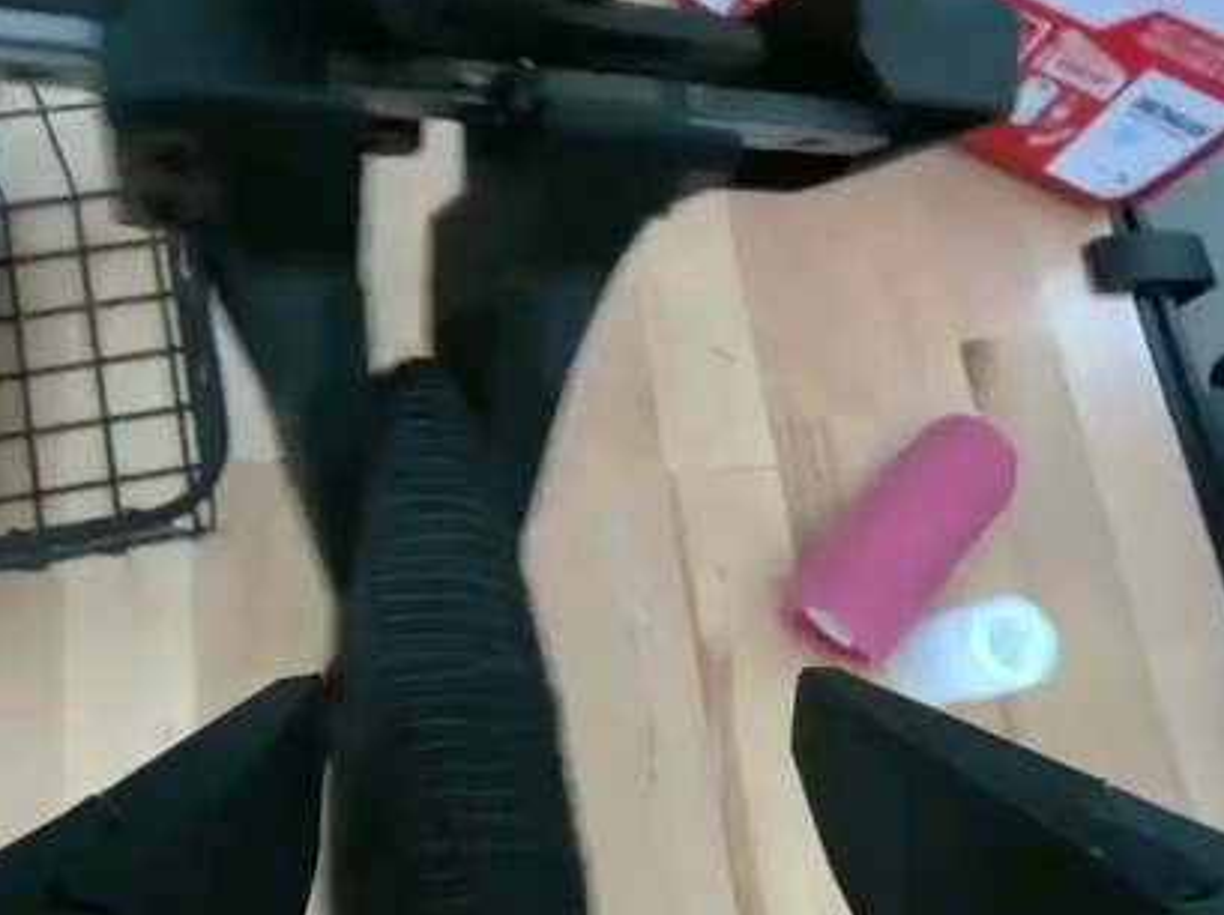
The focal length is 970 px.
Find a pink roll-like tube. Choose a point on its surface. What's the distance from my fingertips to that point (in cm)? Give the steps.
Where the fingertips would meet: at (564, 702), depth: about 11.0 cm
Pink roll-like tube: at (881, 563), depth: about 35.1 cm
Forward = object depth - fingertip depth = 35.1 - 11.0 = 24.1 cm
Right of the fingertips: about 13.8 cm
Down from the fingertips: about -0.8 cm
Straight-line distance = sqrt(forward^2 + right^2 + down^2) = sqrt(24.1^2 + 13.8^2 + (-0.8)^2) = 27.8 cm
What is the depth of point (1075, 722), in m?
0.378
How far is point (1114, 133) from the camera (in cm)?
40.6
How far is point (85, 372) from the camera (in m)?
0.377
